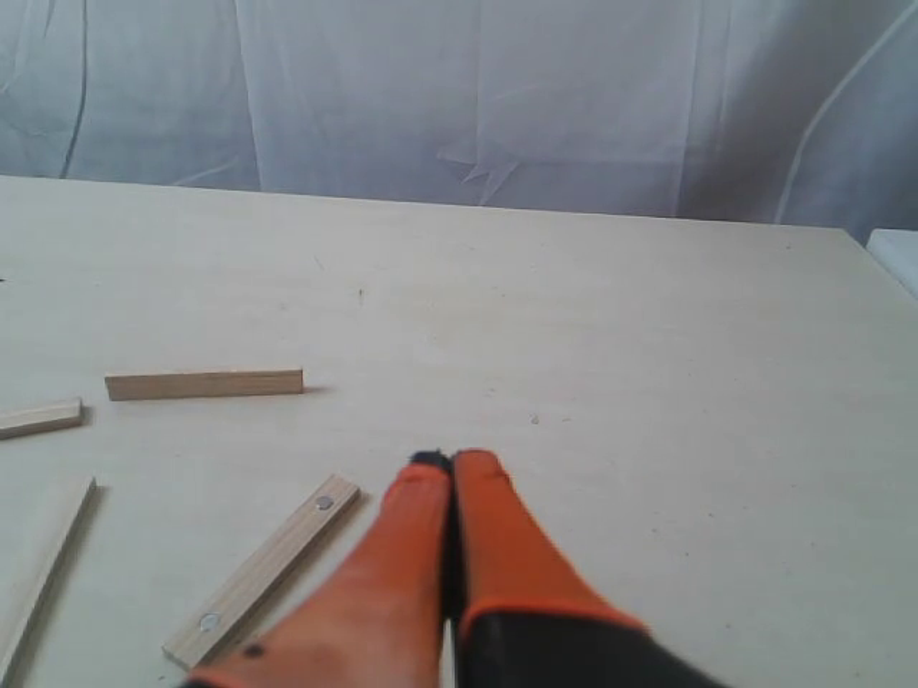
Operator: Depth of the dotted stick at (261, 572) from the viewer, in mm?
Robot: From the lens, the dotted stick at (261, 572) is about 317 mm away.
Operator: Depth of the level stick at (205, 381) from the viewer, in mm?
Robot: From the lens, the level stick at (205, 381) is about 419 mm away.
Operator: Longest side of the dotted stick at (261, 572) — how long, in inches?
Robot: In real life, the dotted stick at (261, 572) is about 4.3 in long.
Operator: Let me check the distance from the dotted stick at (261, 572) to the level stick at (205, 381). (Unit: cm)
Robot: The estimated distance from the level stick at (205, 381) to the dotted stick at (261, 572) is 14.1 cm.
